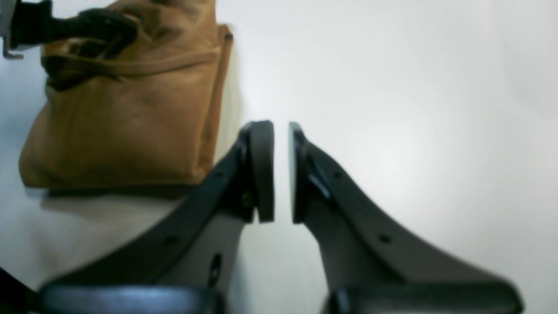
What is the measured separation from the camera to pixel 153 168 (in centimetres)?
16.7

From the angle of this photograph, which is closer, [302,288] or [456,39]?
[302,288]

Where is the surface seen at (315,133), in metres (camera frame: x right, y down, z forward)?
(0.032, -0.021, 0.209)

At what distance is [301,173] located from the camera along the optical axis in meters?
0.089

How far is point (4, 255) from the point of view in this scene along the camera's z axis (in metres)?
0.183

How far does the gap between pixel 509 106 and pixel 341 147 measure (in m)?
0.154

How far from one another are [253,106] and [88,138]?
12.8 cm

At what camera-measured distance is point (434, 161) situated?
0.193m

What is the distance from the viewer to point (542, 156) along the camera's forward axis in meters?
0.189

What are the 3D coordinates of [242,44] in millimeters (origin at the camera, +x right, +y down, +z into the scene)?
(-39, -119, 251)

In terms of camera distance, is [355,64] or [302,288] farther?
[355,64]

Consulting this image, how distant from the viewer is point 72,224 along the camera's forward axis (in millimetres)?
189

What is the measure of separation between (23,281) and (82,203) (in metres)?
0.066

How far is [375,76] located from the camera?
8.91 inches

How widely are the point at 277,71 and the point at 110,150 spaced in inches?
6.15

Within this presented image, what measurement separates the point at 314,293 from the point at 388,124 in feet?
0.486

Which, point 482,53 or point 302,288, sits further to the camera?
point 482,53

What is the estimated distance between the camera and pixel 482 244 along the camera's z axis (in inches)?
6.65

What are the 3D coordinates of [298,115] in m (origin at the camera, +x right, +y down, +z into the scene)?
(0.017, -0.038, 0.216)

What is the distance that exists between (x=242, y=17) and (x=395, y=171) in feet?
0.748

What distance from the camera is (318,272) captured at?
0.168 m
